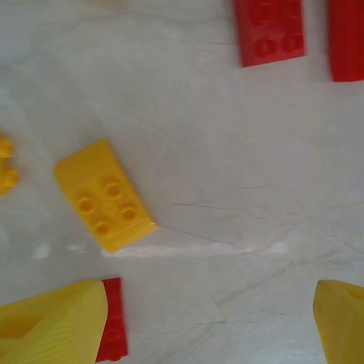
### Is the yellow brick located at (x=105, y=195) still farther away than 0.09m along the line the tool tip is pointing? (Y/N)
N

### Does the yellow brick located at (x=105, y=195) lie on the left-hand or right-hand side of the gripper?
left

